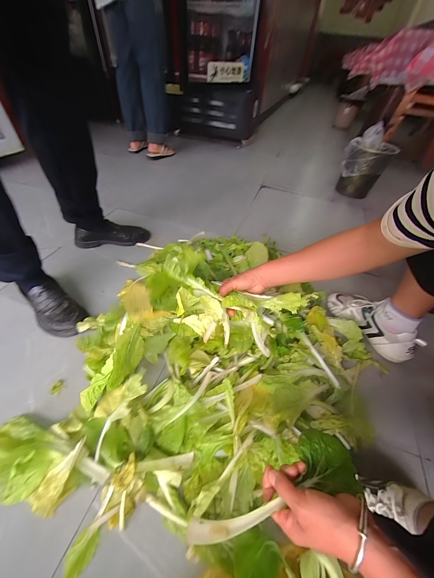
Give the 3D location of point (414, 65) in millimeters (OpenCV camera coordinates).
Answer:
(786, -891, 862)

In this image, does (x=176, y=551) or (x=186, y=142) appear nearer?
(x=176, y=551)

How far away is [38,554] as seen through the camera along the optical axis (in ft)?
1.16

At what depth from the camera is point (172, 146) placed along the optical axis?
5.217 feet

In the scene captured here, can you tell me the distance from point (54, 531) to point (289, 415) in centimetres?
45.1

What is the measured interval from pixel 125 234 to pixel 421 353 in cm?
105.2

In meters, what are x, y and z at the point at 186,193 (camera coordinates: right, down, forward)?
(-0.223, -0.702, 1.592)

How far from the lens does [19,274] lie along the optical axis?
0.53m

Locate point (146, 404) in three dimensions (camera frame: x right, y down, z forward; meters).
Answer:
(-0.156, 0.256, 0.481)

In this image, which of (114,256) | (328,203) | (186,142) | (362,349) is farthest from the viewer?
(186,142)

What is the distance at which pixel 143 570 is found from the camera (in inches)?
14.01

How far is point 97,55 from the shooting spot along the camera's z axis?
1512mm

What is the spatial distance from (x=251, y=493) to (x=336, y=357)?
35.7 cm

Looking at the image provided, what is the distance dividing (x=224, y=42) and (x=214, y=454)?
2.78 metres

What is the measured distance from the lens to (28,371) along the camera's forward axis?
531 mm

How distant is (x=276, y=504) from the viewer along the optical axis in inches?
10.85

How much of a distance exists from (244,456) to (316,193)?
59.47 inches

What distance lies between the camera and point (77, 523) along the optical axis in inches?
14.66

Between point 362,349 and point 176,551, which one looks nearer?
point 176,551

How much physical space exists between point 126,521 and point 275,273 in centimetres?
52.1

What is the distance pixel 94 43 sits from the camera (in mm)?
1416

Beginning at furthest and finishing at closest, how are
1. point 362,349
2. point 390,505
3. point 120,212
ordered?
point 120,212
point 362,349
point 390,505

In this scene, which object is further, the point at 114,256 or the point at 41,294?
the point at 114,256
